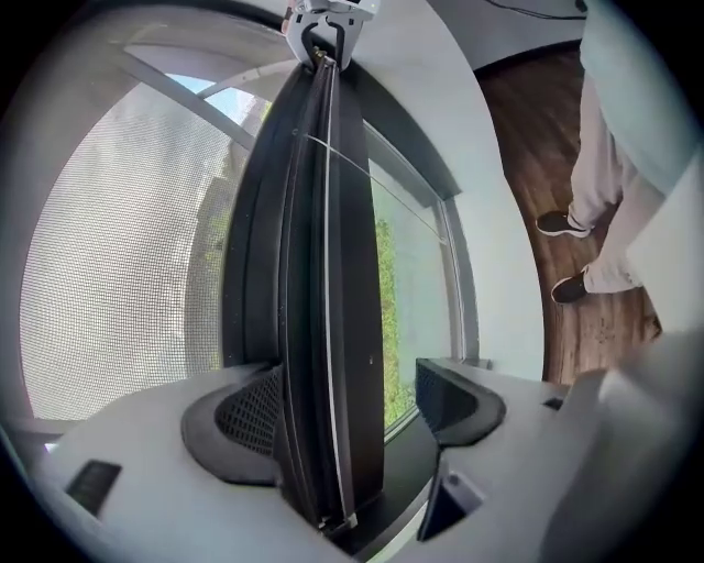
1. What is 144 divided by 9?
144 divided by 9 is 16.
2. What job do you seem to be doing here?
Working on a window
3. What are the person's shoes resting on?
The person's dark shoes are on a brown wood-look floor.
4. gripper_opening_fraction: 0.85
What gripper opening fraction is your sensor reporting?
0.85
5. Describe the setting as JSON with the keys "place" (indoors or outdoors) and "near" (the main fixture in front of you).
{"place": "indoors", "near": "window"}
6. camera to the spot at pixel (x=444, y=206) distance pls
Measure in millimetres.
815
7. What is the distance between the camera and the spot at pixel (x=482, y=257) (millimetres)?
683
